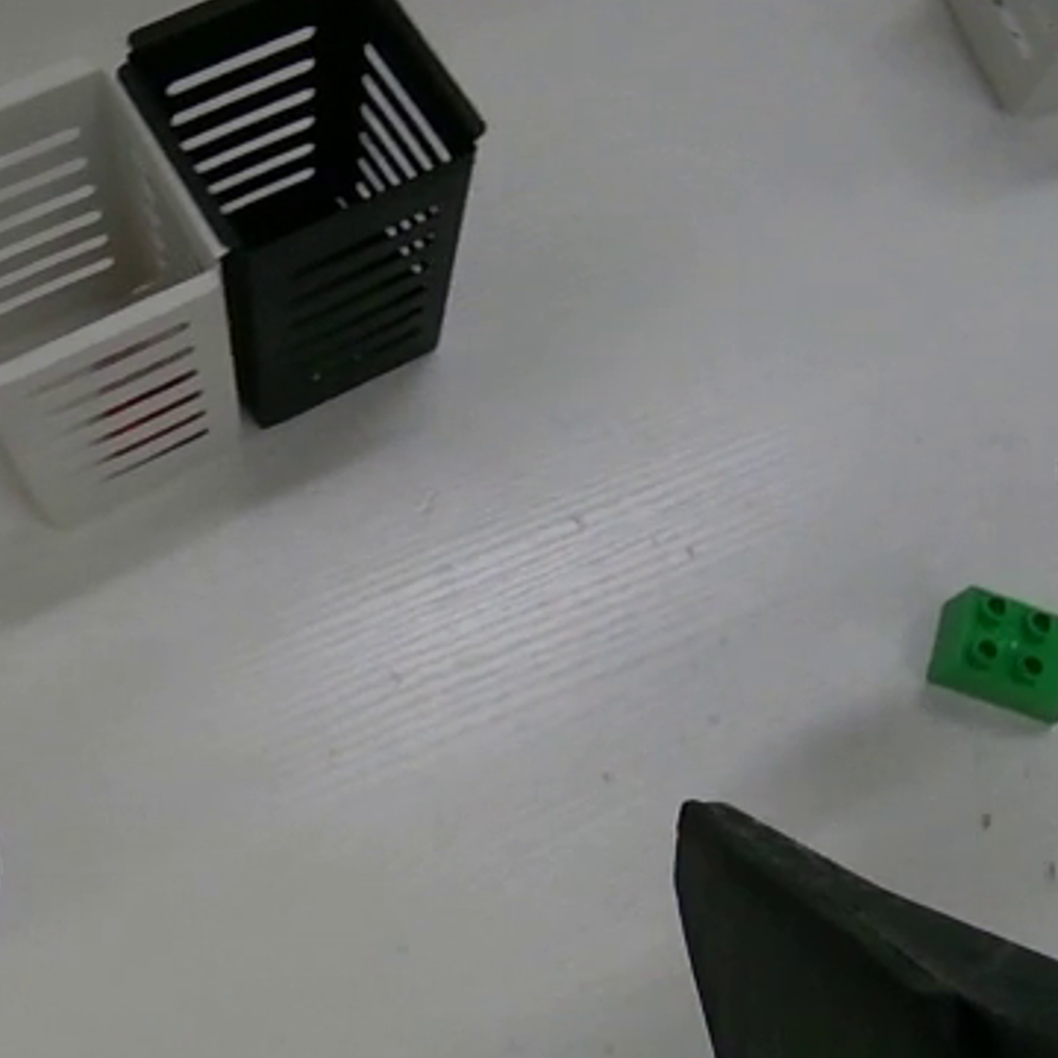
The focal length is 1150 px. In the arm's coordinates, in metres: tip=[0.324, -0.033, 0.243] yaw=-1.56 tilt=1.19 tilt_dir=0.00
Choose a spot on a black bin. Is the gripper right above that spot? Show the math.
Black bin: pixel (318, 133)
Spot straight below the gripper: (329, 962)
Offset right in the picture ≈ -0.005 m
Offset up in the picture ≈ 0.279 m
Picture right, in the arm's axes = (cos(yaw), sin(yaw)) = (cos(-1.56), sin(-1.56)) = (0.011, -1.000)
Picture up, in the arm's axes = (-sin(yaw), cos(yaw)) = (1.000, 0.011)
Move = offset right × picture right + offset up × picture up = -0.005 × (0.011, -1.000) + 0.279 × (1.000, 0.011) = (0.279, 0.008) m
Target = tip + move = (0.324, -0.033) + (0.279, 0.008) = (0.603, -0.025) m
Length of the move = √(0.279² + 0.008²) = 0.279 m
Lined up (within 0.02 m)? 0.279 ≥ 0.02, so no
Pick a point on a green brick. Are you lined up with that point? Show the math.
Green brick: pixel (1003, 653)
Spot straight below the gripper: (329, 962)
Offset right in the picture ≈ 0.229 m
Offset up in the picture ≈ 0.101 m
Picture right, in the arm's axes = (cos(yaw), sin(yaw)) = (cos(-1.56), sin(-1.56)) = (0.011, -1.000)
Picture up, in the arm's axes = (-sin(yaw), cos(yaw)) = (1.000, 0.011)
Move = offset right × picture right + offset up × picture up = 0.229 × (0.011, -1.000) + 0.101 × (1.000, 0.011) = (0.104, -0.228) m
Target = tip + move = (0.324, -0.033) + (0.104, -0.228) = (0.428, -0.261) m
Length of the move = √(0.104² + (-0.228)²) = 0.251 m
Lined up (within 0.02 m)? 0.251 ≥ 0.02, so no
